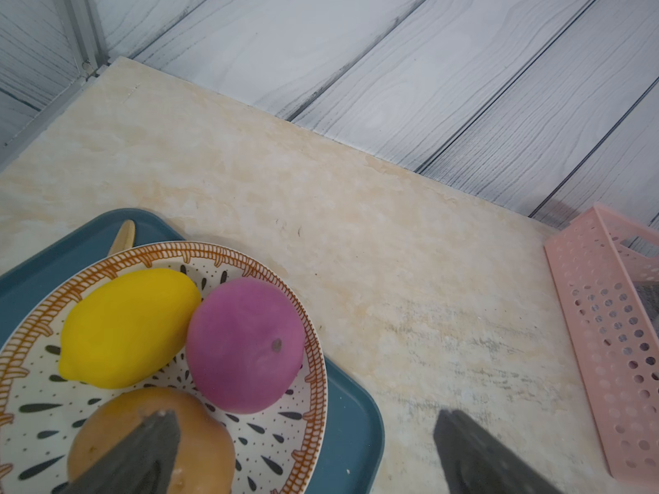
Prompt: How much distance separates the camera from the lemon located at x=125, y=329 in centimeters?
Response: Approx. 17.1 cm.

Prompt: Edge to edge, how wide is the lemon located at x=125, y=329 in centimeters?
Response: Approx. 6.2 cm.

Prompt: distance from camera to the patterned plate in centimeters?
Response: Approx. 16.7 cm.

